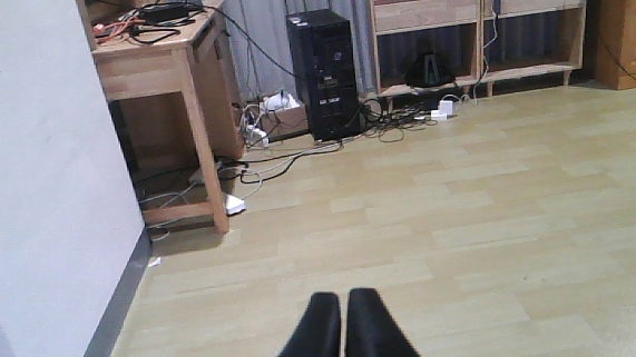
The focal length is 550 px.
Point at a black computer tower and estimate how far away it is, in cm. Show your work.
Position in the image: (318, 33)
Edge pixels: (316, 11), (333, 139)
Size in pixels = √((333 - 316)² + (139 - 11)²) = 129 px
Physical size ≈ 66.9 cm
Distance = focal length · physical size / size in pixels = 550 · 66.9 / 129 = 285.2 cm
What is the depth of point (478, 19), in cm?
300.0
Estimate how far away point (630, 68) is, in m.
3.035
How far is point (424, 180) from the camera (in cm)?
232.3
